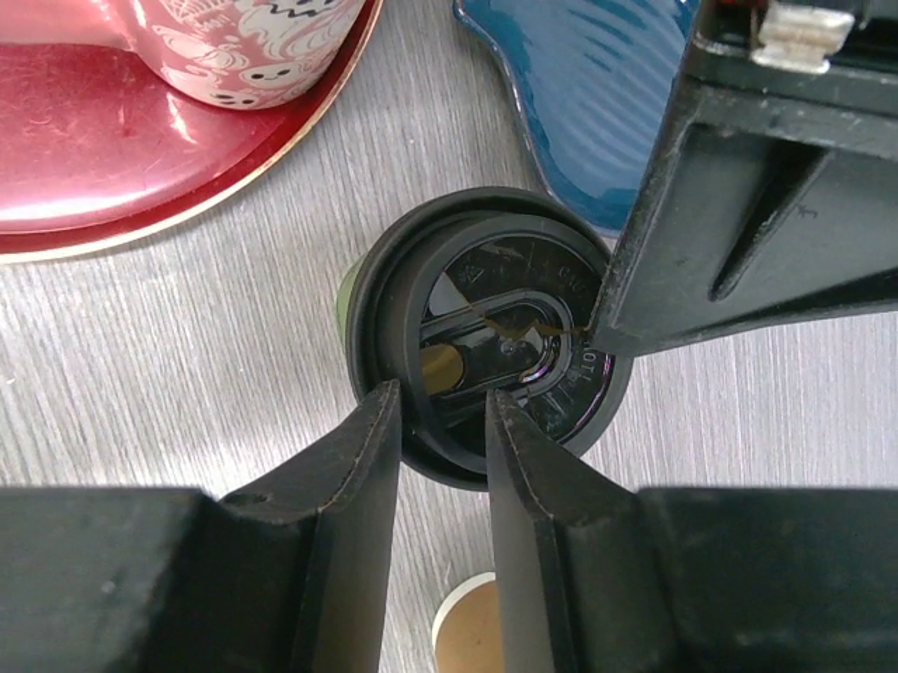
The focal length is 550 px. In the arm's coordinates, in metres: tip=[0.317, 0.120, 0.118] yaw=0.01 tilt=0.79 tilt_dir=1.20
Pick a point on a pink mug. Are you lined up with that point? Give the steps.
Pink mug: at (239, 55)
Where the gripper would land if lowered vertically: (440, 402)
Error right in the image ≈ -0.047 m
Error up in the image ≈ 0.093 m
Image right, in the arm's axes = (cos(yaw), sin(yaw)) = (cos(0.01), sin(0.01)) = (1.000, 0.010)
Image up, in the arm's axes = (-sin(yaw), cos(yaw)) = (-0.010, 1.000)
Move = error right * image right + error up * image up = -0.047 * (1.000, 0.010) + 0.093 * (-0.010, 1.000) = (-0.048, 0.093) m
New position = tip + move = (0.317, 0.120) + (-0.048, 0.093) = (0.269, 0.213) m
Distance to move = sqrt((-0.048)^2 + 0.093^2) = 0.105 m
Lined up (within 0.02 m)? 0.105 >= 0.02, so no
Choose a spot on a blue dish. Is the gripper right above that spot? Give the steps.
Blue dish: at (591, 66)
Where the gripper would land if lowered vertically: (440, 402)
Error right in the image ≈ 0.113 m
Error up in the image ≈ 0.129 m
Image right, in the arm's axes = (cos(yaw), sin(yaw)) = (cos(0.01), sin(0.01)) = (1.000, 0.010)
Image up, in the arm's axes = (-sin(yaw), cos(yaw)) = (-0.010, 1.000)
Move = error right * image right + error up * image up = 0.113 * (1.000, 0.010) + 0.129 * (-0.010, 1.000) = (0.112, 0.130) m
New position = tip + move = (0.317, 0.120) + (0.112, 0.130) = (0.429, 0.250) m
Distance to move = sqrt(0.112^2 + 0.130^2) = 0.172 m
Lined up (within 0.02 m)? 0.172 >= 0.02, so no
